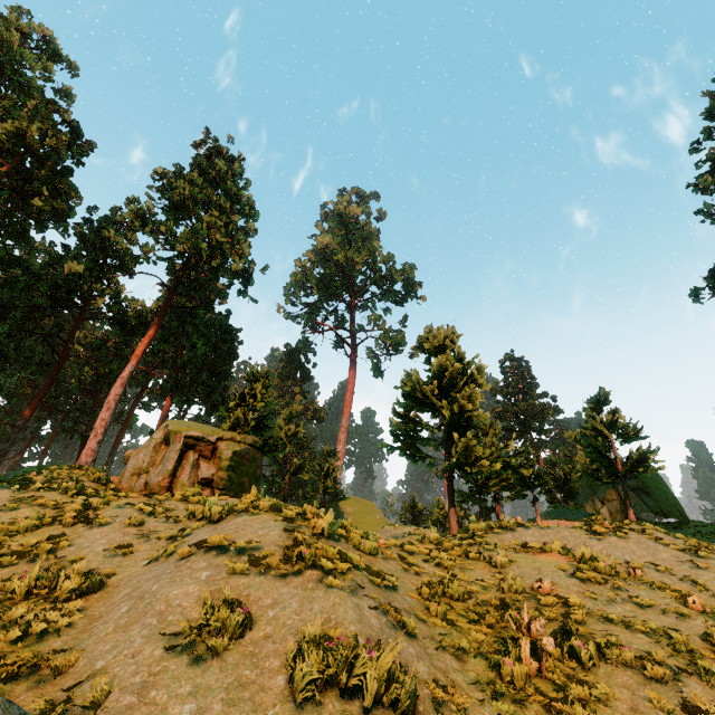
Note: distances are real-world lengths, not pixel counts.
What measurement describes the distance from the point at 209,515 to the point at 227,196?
29911mm

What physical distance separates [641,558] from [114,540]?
557 inches

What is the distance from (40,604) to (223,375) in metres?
35.4

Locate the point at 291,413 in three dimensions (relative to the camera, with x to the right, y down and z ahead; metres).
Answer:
(-8.56, 7.27, 46.06)

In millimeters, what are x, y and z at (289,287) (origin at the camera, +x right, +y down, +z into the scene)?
(-10215, -10553, 54031)

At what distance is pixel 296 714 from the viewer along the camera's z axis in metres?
3.50

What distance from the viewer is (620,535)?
11812 mm

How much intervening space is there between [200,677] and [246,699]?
1.87ft

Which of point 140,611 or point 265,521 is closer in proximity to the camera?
point 140,611

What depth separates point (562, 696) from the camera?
4.63 meters

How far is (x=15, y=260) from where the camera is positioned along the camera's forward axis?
1006 inches

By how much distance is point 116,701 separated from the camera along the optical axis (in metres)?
3.48

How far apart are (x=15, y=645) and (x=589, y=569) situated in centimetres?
1081

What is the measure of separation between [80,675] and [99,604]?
5.99 feet

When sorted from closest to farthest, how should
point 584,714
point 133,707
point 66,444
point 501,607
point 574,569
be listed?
point 133,707
point 584,714
point 501,607
point 574,569
point 66,444

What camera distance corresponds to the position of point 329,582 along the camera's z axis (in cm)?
532

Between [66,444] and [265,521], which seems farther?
[66,444]

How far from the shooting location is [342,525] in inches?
388

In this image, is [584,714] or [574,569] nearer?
[584,714]

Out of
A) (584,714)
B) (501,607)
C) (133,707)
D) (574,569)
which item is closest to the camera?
(133,707)

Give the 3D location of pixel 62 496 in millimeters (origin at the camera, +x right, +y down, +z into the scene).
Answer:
(-8188, 3854, 9906)

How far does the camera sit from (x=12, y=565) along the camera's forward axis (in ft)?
21.2

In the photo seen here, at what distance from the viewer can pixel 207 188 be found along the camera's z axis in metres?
28.9
